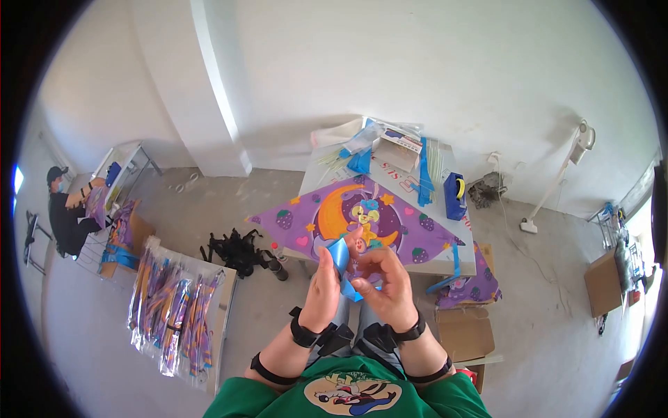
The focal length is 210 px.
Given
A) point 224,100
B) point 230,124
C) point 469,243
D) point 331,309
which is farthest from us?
point 230,124

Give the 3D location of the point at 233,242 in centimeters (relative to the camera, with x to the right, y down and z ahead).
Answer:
(-66.4, 17.6, 119.1)

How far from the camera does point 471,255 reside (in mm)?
761

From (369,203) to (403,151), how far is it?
38.7 cm

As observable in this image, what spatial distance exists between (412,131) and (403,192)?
418mm

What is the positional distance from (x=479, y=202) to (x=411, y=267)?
1.08 metres

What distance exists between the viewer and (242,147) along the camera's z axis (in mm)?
1261

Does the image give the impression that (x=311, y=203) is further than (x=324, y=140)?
No

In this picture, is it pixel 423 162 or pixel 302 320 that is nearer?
pixel 302 320

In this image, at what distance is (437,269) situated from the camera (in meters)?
0.75

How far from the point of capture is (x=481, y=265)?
1.03 m

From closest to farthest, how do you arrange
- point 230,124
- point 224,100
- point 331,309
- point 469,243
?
point 331,309 < point 469,243 < point 224,100 < point 230,124

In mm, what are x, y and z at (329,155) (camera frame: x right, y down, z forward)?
(-59, -279, 998)

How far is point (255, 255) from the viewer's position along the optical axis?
1.16m

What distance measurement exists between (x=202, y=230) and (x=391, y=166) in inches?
49.68

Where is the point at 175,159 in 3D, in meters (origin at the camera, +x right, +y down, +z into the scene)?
(-1.462, -0.479, 1.424)

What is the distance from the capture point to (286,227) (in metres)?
0.82

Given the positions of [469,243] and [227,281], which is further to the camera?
[227,281]

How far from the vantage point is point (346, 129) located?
3.450 ft

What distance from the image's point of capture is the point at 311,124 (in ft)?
3.95

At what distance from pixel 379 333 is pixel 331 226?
0.54 meters

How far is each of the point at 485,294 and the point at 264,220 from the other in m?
1.21

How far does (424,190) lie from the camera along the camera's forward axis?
91.2 cm
